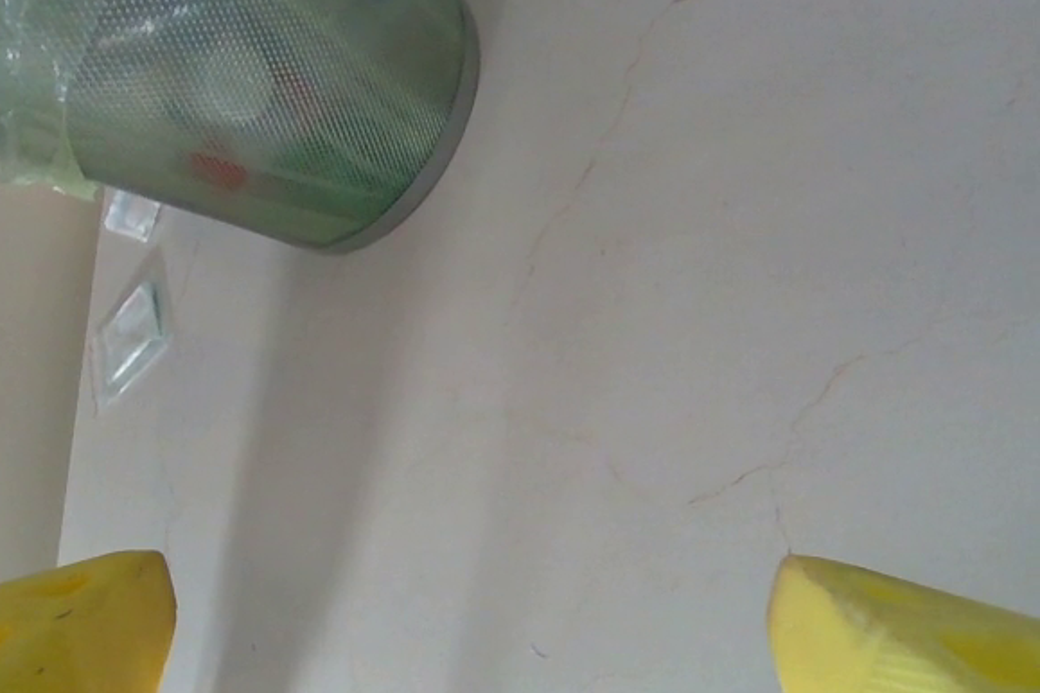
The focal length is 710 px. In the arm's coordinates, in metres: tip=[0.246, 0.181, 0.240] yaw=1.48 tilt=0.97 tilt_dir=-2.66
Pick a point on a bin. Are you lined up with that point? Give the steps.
Bin: at (250, 105)
Spot straight below the gripper: (843, 567)
Offset right in the image ≈ -0.215 m
Offset up in the image ≈ 0.221 m
Image right, in the arm's axes = (cos(yaw), sin(yaw)) = (cos(1.48), sin(1.48)) = (0.091, 0.996)
Image up, in the arm's axes = (-sin(yaw), cos(yaw)) = (-0.996, 0.091)
Move = offset right * image right + offset up * image up = -0.215 * (0.091, 0.996) + 0.221 * (-0.996, 0.091) = (-0.240, -0.194) m
Goal = tip + move = (0.246, 0.181) + (-0.240, -0.194) = (0.006, -0.013) m
Length of the move = sqrt((-0.240)^2 + (-0.194)^2) = 0.309 m
Lined up (within 0.02 m)? 0.309 >= 0.02, so no
